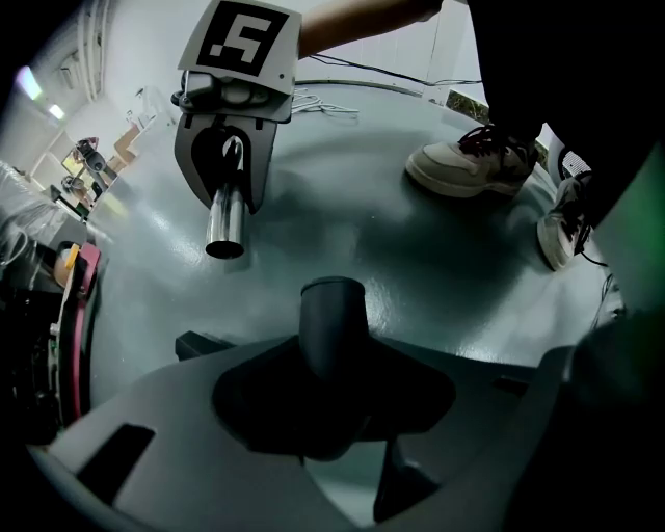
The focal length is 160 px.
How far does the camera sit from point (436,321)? 0.136 m from the camera.
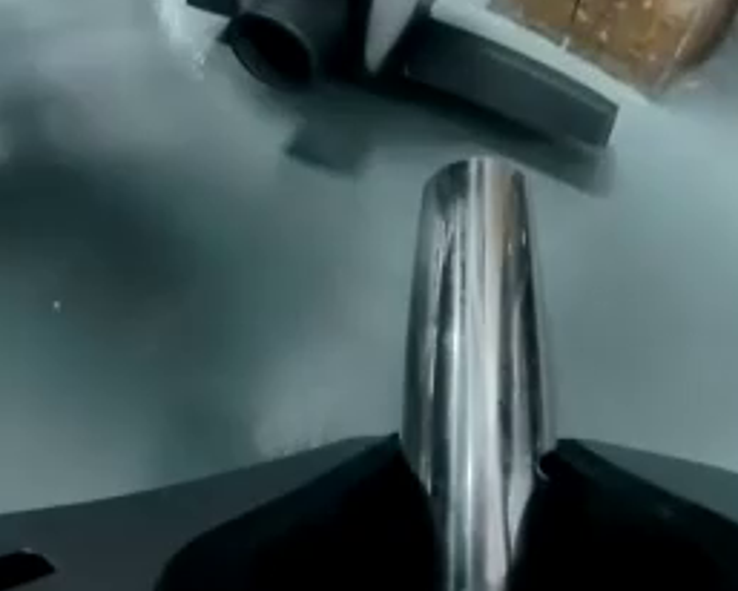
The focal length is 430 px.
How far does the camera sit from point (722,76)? 0.254 m from the camera.
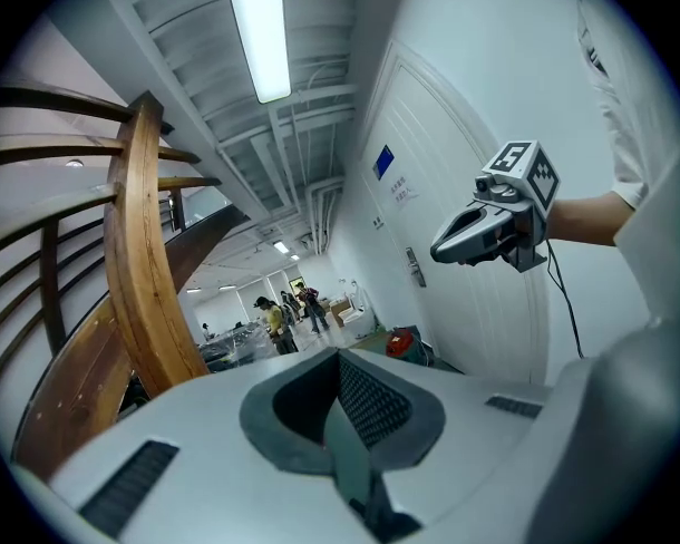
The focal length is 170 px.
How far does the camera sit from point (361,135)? 1.104 m from the camera.
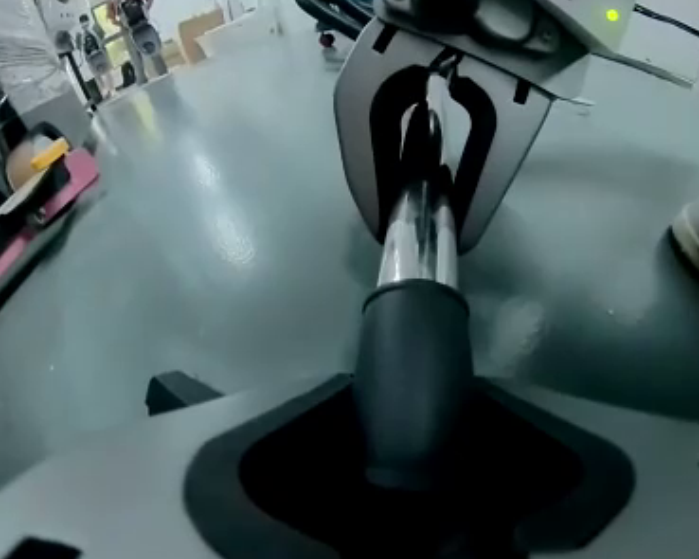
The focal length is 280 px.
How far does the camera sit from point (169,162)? 0.417 m from the camera.
